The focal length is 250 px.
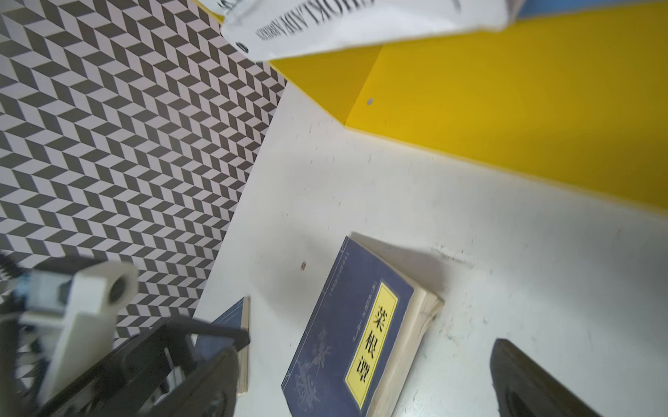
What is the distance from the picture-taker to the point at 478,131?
20.9cm

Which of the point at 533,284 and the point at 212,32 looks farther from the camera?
the point at 212,32

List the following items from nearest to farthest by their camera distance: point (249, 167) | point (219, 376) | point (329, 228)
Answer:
point (219, 376), point (329, 228), point (249, 167)

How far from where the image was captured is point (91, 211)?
0.46m

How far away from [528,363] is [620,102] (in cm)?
17.7

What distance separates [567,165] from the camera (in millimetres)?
160

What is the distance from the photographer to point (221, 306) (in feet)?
1.47

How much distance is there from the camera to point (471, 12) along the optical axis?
7.3cm

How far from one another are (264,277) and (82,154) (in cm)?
38.2

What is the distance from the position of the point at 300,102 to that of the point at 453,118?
328 mm

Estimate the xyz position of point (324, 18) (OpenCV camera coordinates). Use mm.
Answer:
(-5, -81, 115)

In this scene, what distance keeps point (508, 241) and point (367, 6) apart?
0.17 meters

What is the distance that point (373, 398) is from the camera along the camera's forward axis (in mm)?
190

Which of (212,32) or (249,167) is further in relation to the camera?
(249,167)

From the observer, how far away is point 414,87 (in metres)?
0.28

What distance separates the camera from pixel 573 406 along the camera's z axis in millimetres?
57

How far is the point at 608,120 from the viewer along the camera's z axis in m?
0.15

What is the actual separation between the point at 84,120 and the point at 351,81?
1.493 ft

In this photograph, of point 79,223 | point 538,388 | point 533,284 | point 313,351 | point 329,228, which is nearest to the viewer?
point 538,388

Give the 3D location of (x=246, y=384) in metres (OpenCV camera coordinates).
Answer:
(-0.115, 0.215, 0.321)

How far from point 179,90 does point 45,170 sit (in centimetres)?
24.6

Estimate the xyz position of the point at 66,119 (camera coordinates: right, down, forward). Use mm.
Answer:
(-438, -135, 409)

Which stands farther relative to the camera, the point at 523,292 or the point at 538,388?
the point at 523,292
